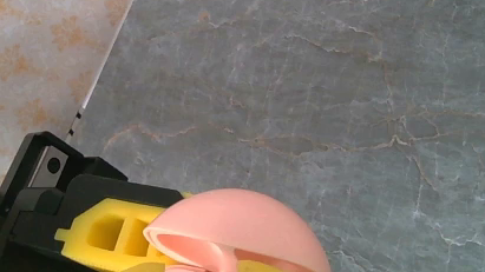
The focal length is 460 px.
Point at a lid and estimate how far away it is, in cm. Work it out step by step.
Position in the image: (215, 229)
Opposite edges: (151, 222), (318, 242)
Size in pixels = sqrt((318 - 151)^2 + (242 - 222)^2) = 168 px
Physical size: about 4.0 cm
Depth = focal length * physical size / size in pixels = 460 * 4.0 / 168 = 11.0 cm
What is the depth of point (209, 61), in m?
0.50
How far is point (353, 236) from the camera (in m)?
0.33
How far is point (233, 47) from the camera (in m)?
0.48
